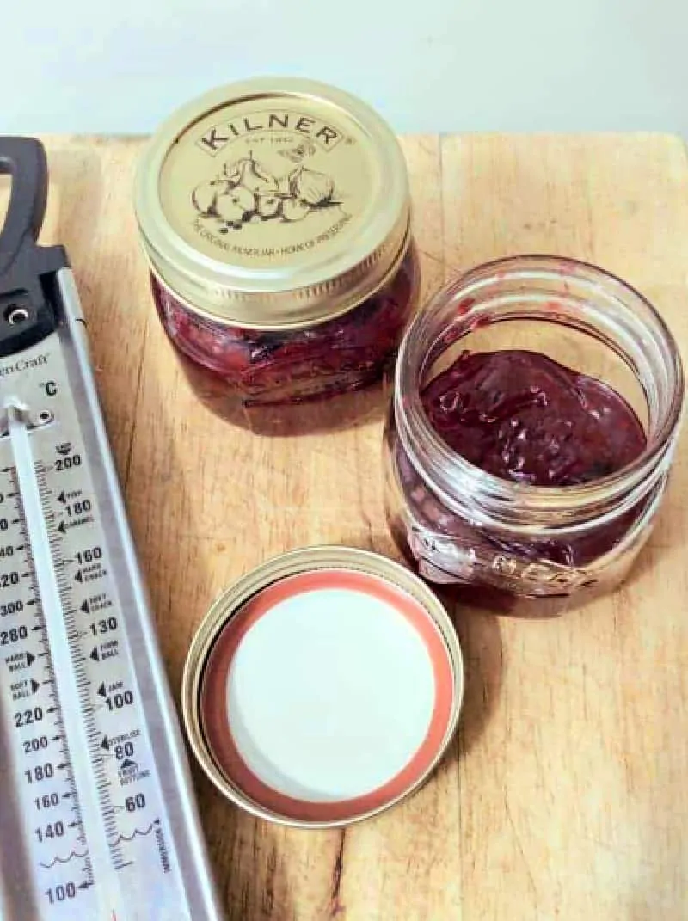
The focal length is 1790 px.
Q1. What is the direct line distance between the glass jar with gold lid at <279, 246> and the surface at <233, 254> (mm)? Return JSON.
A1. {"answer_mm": 12}

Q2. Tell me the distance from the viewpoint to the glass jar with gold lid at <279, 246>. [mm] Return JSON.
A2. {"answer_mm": 477}

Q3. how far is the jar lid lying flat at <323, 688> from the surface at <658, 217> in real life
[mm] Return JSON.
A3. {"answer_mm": 189}

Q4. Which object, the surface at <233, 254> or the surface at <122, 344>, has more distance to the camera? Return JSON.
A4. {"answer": "surface at <122, 344>"}

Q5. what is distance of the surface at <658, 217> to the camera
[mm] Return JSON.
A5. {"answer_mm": 562}

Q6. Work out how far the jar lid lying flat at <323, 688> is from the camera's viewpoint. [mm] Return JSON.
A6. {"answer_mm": 486}

